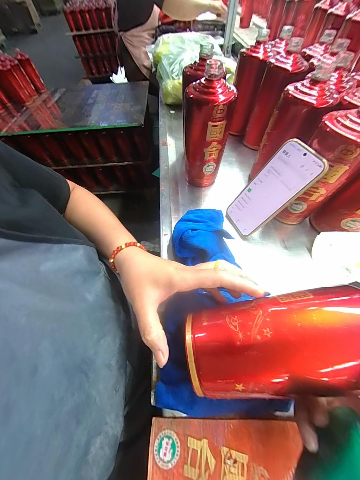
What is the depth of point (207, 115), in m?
0.288
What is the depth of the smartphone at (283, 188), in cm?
27.9
